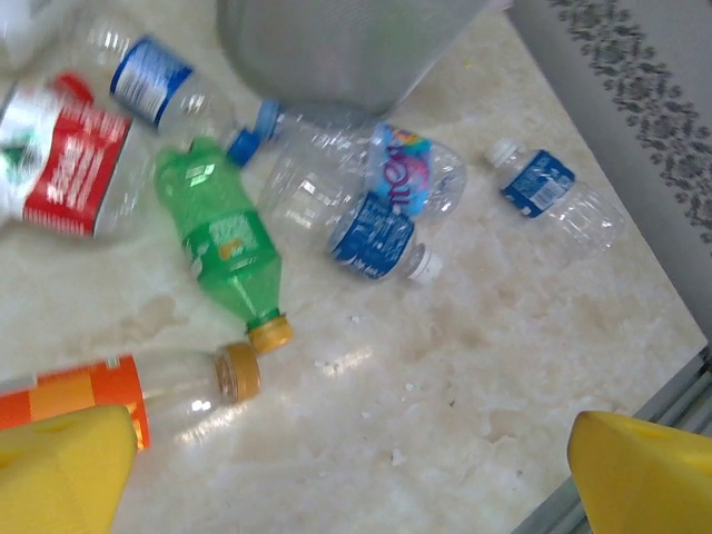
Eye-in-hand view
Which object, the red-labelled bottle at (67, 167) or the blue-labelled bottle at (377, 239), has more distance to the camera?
The blue-labelled bottle
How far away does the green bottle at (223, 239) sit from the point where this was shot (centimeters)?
About 29.1 cm
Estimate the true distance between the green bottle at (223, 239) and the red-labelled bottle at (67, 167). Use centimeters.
About 10.5 cm
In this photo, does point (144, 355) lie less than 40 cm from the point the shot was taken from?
Yes
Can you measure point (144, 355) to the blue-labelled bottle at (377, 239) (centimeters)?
About 18.8 cm
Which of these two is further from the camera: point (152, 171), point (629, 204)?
Point (629, 204)
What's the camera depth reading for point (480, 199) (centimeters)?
About 48.2 cm
